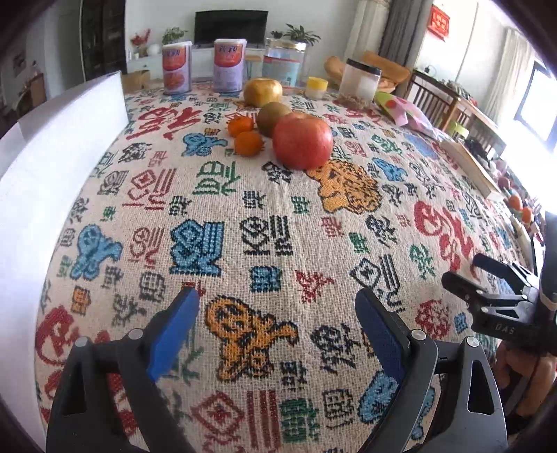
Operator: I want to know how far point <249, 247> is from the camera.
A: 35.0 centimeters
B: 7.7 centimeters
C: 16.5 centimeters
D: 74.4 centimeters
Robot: C
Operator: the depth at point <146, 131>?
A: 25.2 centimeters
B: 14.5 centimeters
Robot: A
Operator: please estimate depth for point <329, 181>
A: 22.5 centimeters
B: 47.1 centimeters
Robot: A
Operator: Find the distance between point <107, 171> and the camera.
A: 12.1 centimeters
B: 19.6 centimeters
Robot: B
